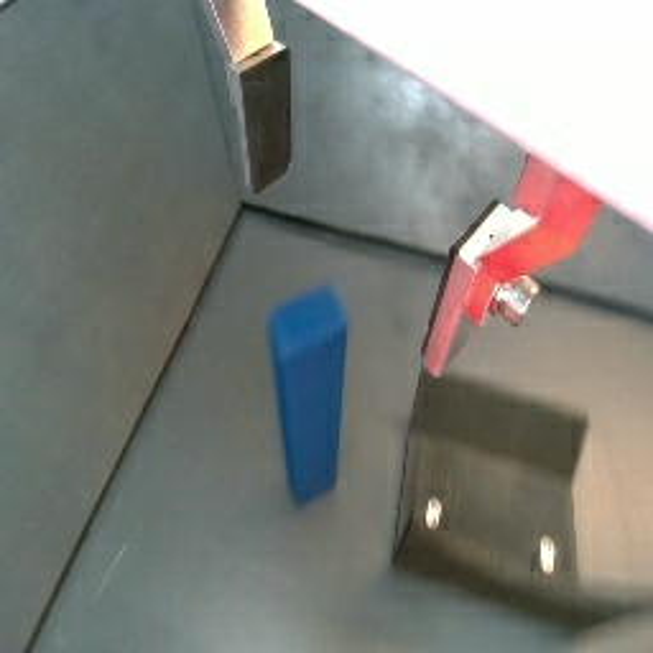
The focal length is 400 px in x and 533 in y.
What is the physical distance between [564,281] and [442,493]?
209mm

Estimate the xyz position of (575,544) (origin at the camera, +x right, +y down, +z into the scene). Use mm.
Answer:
(175, 110, 270)

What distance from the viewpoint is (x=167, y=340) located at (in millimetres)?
342

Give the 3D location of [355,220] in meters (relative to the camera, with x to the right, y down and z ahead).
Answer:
(0.038, -0.083, 0.408)

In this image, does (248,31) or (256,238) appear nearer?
(248,31)

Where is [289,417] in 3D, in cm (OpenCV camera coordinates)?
(-1.5, 3.3, 20.2)

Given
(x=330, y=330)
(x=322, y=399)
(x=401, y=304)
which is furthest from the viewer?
(x=401, y=304)

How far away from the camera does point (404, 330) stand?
36.2 centimetres

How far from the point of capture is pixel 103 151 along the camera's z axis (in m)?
0.32

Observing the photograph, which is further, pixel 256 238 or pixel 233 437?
pixel 256 238

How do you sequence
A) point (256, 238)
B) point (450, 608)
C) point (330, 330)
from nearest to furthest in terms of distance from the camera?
point (330, 330) → point (450, 608) → point (256, 238)

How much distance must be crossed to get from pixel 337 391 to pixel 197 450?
0.503 ft

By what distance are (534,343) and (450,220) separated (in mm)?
115

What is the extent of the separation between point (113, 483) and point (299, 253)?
22.4 centimetres

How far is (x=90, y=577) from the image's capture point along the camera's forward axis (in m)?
0.27

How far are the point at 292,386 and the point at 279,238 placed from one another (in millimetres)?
250

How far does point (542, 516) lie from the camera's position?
10.96 inches

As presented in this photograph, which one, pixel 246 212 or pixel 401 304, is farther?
pixel 246 212

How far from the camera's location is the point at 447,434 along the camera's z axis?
11.93 inches

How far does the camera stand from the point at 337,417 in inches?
8.85

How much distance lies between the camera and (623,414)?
32.2cm

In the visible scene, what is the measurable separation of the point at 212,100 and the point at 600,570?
1.492ft

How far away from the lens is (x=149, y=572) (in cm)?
26.9
